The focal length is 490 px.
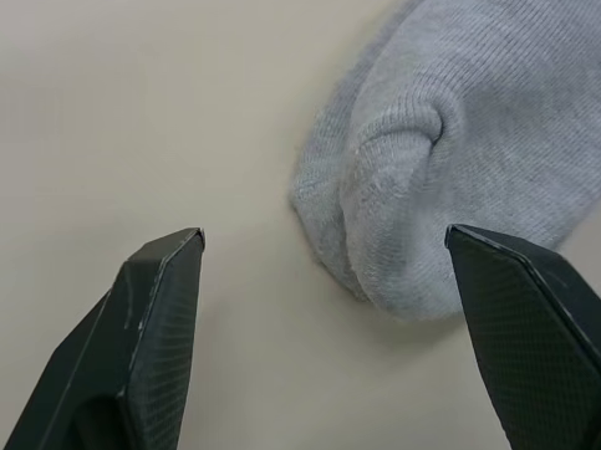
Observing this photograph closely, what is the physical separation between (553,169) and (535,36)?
0.036 meters

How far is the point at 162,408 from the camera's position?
69 mm

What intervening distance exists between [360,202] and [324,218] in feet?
0.094

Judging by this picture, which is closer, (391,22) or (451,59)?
(451,59)

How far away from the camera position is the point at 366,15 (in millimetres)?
159

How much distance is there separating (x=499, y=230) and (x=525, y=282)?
57 millimetres

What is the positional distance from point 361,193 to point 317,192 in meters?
0.033

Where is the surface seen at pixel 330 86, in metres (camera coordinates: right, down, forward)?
(0.009, -0.043, 0.150)

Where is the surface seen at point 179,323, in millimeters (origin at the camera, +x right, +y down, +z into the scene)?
(-20, 16, 78)

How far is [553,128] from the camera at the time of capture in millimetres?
134

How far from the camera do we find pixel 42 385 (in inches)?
2.37

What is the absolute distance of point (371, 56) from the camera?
0.151 m

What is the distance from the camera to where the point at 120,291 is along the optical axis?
7.0 centimetres

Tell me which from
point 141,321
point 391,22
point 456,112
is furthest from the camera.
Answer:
point 391,22

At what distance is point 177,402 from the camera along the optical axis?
0.075 meters

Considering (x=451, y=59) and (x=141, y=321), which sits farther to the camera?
(x=451, y=59)

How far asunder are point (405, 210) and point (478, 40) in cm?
4.8

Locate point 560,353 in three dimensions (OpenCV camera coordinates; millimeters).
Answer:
(34, 17, 67)

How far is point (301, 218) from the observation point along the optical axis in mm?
135

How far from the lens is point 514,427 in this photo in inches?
3.09

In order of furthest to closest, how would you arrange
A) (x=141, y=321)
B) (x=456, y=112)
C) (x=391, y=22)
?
(x=391, y=22)
(x=456, y=112)
(x=141, y=321)

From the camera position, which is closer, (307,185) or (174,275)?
(174,275)

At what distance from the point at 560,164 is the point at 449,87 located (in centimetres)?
4.8
